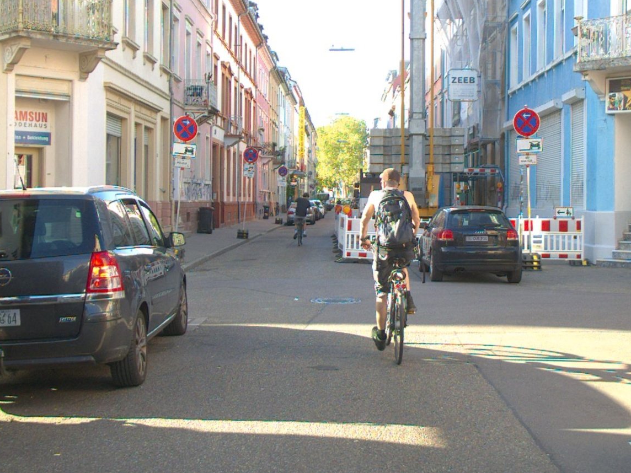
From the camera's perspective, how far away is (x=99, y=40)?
20.5 m

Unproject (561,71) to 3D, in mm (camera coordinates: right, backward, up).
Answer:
(6769, -24041, 4302)

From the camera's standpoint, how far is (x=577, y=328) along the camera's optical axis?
35.1ft

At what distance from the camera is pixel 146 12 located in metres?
26.6

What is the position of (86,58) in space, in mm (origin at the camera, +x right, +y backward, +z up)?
(-5217, -20382, 3872)

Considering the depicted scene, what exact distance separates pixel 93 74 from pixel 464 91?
1519 centimetres

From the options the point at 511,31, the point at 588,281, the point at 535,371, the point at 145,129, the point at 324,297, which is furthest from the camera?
the point at 511,31

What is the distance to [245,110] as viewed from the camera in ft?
178

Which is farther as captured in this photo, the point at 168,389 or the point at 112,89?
the point at 112,89

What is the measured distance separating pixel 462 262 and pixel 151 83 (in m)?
14.1

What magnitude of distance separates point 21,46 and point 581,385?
49.3 feet

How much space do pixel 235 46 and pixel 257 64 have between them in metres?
12.4

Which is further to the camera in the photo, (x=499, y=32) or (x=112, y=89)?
(x=499, y=32)

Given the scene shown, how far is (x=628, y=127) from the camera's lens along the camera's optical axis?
20.6 meters

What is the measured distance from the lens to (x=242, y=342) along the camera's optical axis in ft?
31.6

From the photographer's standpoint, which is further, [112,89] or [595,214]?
[112,89]

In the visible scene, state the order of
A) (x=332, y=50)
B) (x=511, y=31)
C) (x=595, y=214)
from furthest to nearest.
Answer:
1. (x=332, y=50)
2. (x=511, y=31)
3. (x=595, y=214)

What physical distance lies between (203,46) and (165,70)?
327 inches

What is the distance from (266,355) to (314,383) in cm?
162

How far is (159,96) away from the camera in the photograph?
93.9ft

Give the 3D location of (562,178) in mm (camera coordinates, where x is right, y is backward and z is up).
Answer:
(6682, -23745, 1481)

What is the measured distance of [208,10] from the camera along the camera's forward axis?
3837cm

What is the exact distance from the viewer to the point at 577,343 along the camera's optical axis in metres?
9.75
